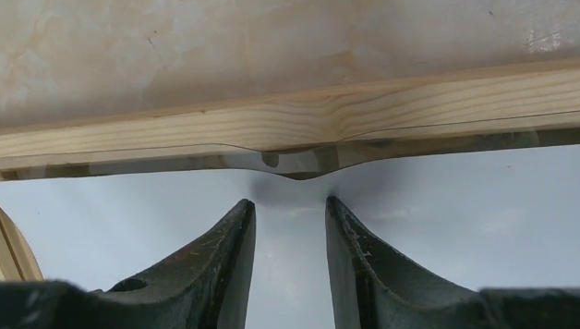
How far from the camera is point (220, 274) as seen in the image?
8.6 cm

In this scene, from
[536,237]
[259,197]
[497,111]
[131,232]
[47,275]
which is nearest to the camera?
[497,111]

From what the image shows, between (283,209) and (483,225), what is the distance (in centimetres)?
7.3

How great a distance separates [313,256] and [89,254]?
0.11m

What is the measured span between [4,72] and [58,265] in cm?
9.9

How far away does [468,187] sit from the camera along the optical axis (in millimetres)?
132

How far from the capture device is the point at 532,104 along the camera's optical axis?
102 mm

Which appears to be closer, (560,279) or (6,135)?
(560,279)

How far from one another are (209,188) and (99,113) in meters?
0.06

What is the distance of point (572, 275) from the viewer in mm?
132

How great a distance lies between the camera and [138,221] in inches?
7.10

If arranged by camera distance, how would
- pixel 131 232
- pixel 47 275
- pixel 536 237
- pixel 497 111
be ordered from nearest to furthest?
pixel 497 111, pixel 536 237, pixel 131 232, pixel 47 275

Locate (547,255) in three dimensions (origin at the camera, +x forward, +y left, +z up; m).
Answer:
(0.133, -0.087, -0.031)

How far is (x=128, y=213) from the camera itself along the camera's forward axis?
0.589 feet

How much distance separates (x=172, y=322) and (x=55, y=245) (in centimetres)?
18.0

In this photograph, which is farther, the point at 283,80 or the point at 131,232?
the point at 131,232

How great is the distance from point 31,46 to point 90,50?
31 millimetres

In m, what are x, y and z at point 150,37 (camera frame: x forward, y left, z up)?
(0.153, 0.054, 0.049)

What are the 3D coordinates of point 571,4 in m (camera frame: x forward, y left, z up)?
(0.107, -0.079, 0.045)

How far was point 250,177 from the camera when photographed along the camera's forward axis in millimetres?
153

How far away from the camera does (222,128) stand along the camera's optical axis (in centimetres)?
13.6

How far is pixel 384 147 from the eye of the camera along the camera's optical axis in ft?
0.44
